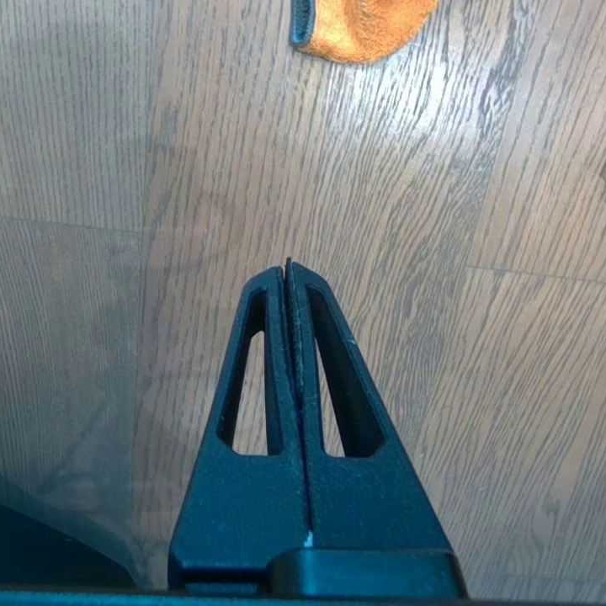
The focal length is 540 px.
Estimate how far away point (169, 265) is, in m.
0.431
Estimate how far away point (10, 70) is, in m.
0.381
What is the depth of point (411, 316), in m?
0.445
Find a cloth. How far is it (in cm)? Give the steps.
Location: (361, 29)
Edge pixels: (290, 31), (418, 31)
Size in the image = 418 − 290 = 128 px
True size ≈ 8.4 cm
Depth = focal length × true size / size in the image = 540 × 8.4 / 128 = 35.4 cm
